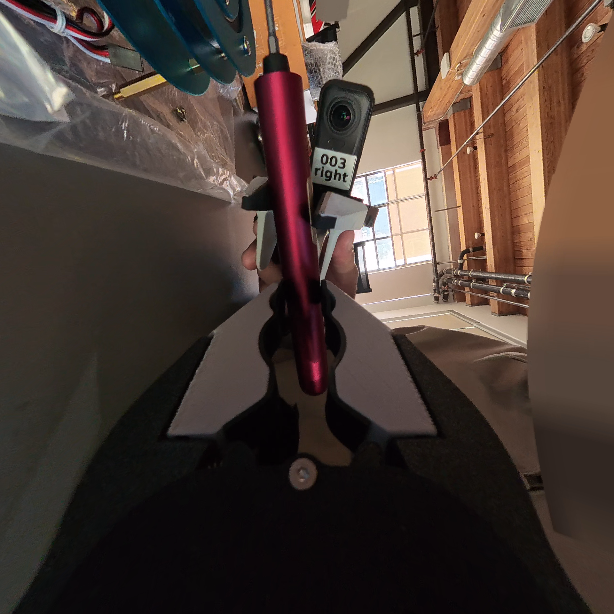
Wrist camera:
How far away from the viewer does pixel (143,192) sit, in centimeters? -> 14.6
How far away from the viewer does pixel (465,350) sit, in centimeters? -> 34.4
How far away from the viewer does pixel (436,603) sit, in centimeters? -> 3.7
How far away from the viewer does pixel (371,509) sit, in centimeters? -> 4.7
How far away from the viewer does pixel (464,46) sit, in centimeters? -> 344.4
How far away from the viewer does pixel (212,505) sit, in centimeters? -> 4.7
